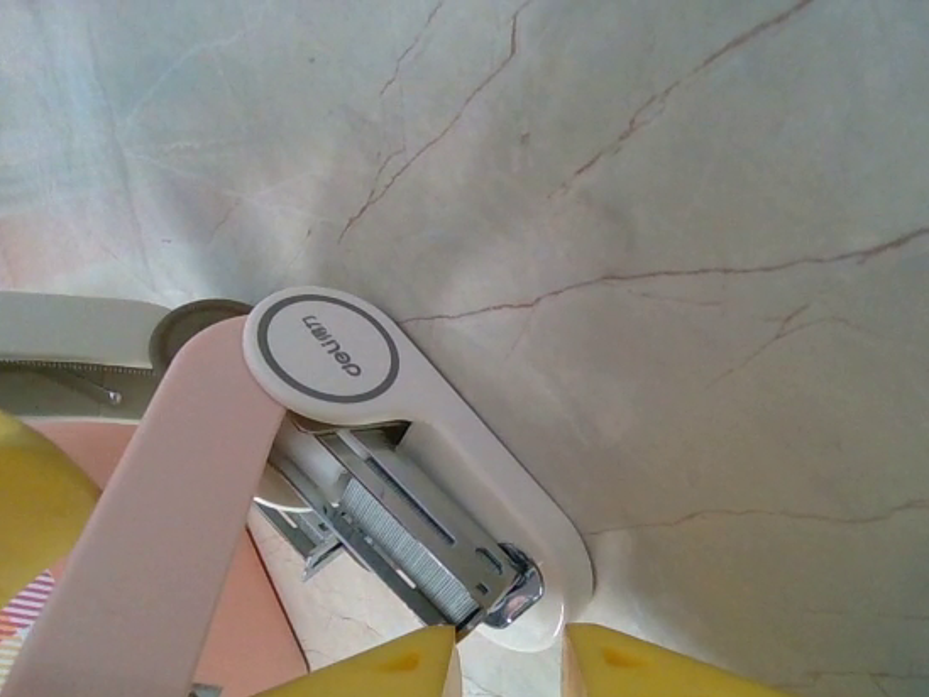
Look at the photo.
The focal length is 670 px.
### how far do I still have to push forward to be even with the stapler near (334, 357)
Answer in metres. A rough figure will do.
0.03 metres

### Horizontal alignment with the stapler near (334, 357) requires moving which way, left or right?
left

